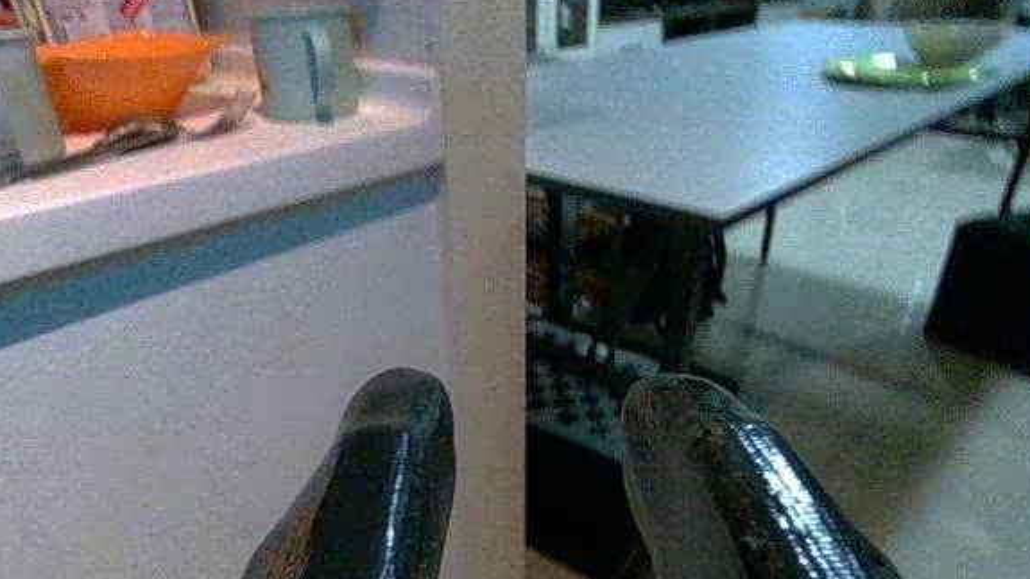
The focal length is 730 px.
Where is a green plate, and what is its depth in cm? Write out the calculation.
Position in the image: (878, 70)
Opposite edges: (824, 69), (989, 69)
Size in the image = 989 − 824 = 165 px
True size ≈ 25.9 cm
Depth = focal length × true size ÷ size in the image = 730 × 25.9 ÷ 165 = 114.6 cm
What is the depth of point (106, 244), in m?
0.41
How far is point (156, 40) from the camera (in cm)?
64.8
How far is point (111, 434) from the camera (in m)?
0.46
